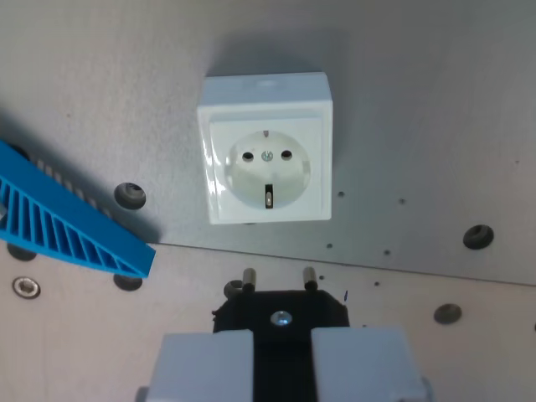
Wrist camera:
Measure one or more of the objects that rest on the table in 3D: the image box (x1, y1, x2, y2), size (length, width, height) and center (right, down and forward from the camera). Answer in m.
white power socket: [198, 73, 332, 224], [0.060, 0.057, 0.052], [0.000, -0.028, 0.246] m

